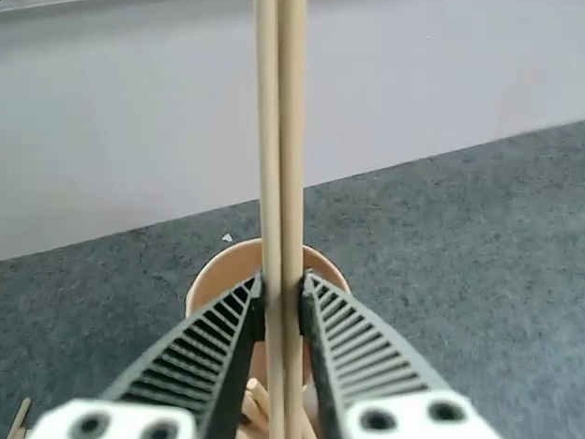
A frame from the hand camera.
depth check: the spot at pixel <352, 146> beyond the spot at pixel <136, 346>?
yes
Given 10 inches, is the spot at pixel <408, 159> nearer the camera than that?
no
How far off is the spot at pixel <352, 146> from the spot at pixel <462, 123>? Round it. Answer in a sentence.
The distance is about 5 inches.
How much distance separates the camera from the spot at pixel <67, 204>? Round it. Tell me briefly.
Estimated at 16 inches.
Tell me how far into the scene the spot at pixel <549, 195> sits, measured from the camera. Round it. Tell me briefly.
18 inches, roughly.
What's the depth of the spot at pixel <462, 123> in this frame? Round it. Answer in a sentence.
The spot at pixel <462, 123> sits about 20 inches away.
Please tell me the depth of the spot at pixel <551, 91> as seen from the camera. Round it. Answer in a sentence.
It's roughly 20 inches from the lens.
